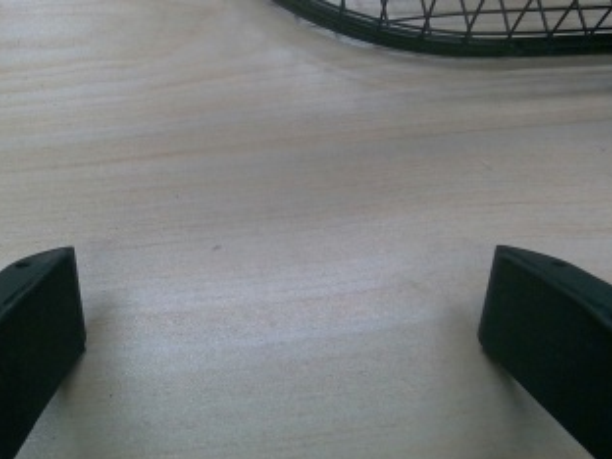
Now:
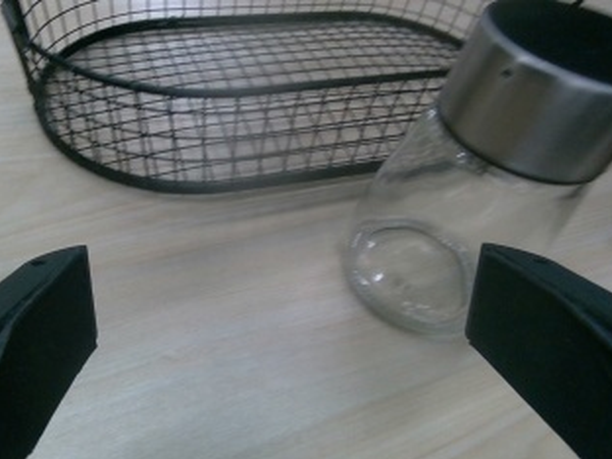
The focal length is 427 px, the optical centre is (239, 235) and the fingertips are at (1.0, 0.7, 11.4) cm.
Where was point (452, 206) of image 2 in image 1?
out of view
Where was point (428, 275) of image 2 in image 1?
out of view
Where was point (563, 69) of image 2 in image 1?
out of view
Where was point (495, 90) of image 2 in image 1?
out of view
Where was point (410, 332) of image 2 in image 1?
out of view
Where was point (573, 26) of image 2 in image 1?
out of view
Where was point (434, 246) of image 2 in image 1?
out of view
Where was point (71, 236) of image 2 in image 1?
[262, 94]
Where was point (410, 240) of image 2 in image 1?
out of view
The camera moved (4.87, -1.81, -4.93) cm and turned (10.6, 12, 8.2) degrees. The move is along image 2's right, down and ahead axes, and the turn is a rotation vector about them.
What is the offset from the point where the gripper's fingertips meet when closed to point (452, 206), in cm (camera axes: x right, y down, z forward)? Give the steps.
Match in image 1: out of view, so can't triangulate
Estimated depth ≈ 12.8 cm
Right of the camera = (x - centre x) * depth / focal length = (452 - 239) * 12.8 / 427 = 6.4 cm
Down from the camera = (y - centre y) * depth / focal length = (206 - 235) * 12.8 / 427 = -0.9 cm
Offset = (right, down, depth) - fingertips = (6.4, -0.9, 12.8) - (1.0, 0.7, 11.4) = (5.4, -1.6, 1.4) cm
Between the fingers? no
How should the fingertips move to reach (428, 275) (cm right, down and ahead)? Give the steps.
Match in image 1: out of view, so can't triangulate
Estimated depth ≈ 14.7 cm
Right of the camera = (x - centre x) * depth / focal length = (428 - 239) * 14.7 / 427 = 6.5 cm
Down from the camera = (y - centre y) * depth / focal length = (275 - 235) * 14.7 / 427 = 1.4 cm
Offset = (right, down, depth) - fingertips = (6.5, 1.4, 14.7) - (1.0, 0.7, 11.4) = (5.5, 0.7, 3.3) cm
Between the fingers? no
